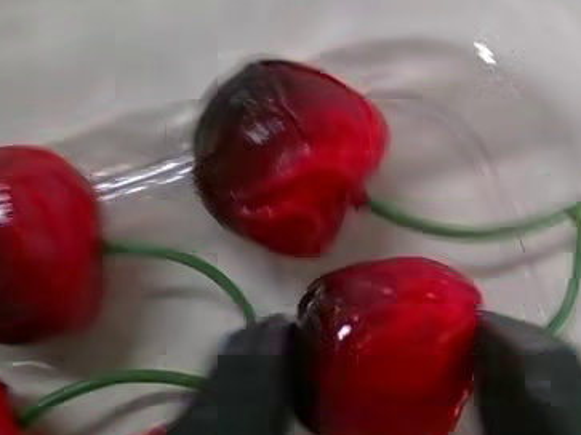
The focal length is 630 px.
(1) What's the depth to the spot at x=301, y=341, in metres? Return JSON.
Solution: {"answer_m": 0.093}
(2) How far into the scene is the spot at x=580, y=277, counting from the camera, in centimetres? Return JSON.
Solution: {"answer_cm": 10.9}
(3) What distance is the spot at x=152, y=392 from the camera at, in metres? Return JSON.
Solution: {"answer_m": 0.109}
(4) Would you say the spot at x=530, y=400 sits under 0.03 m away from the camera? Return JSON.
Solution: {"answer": false}
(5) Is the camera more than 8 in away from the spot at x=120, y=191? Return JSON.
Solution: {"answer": false}
